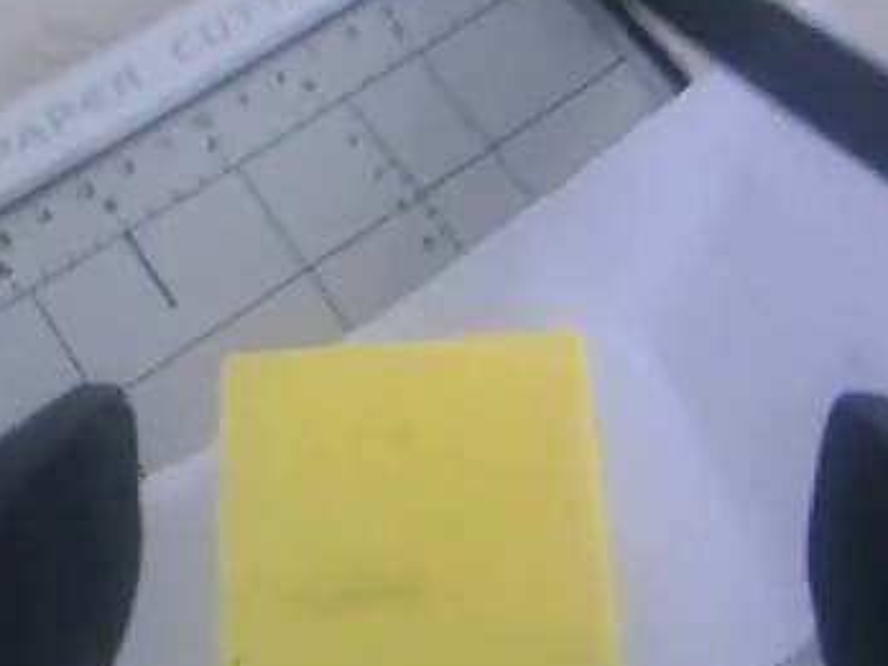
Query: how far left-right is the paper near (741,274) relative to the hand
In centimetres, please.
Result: Right: 5.8 centimetres
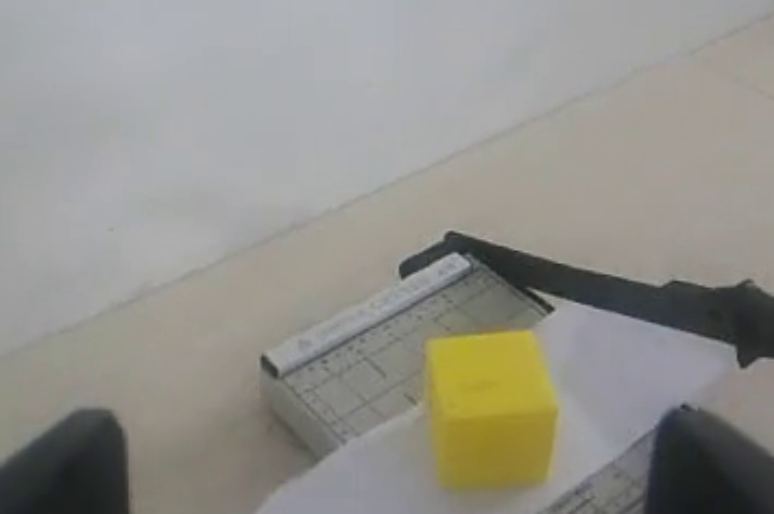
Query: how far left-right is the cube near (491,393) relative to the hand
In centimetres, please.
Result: Right: 6.3 centimetres
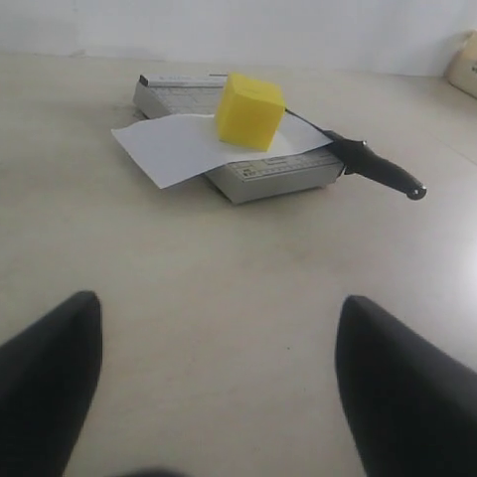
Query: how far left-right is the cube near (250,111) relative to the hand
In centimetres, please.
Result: Right: 3.8 centimetres
